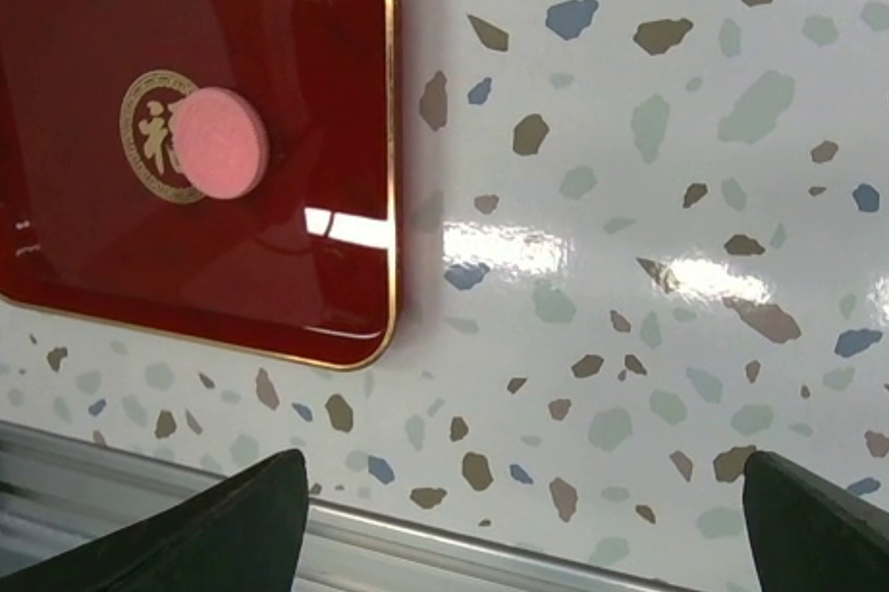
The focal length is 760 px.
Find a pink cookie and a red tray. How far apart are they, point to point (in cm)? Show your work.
Pink cookie: pixel (220, 145), depth: about 31.1 cm
Red tray: pixel (66, 29), depth: about 32.7 cm
Difference across the image: about 9.3 cm
Depth difference = 32.7 - 31.1 = 1.6 cm
Total distance = sqrt(difference across the image^2 + depth difference^2) = sqrt(9.3^2 + 1.6^2) = 9.4 cm
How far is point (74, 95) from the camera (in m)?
0.34
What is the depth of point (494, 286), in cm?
30.3
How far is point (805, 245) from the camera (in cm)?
25.9
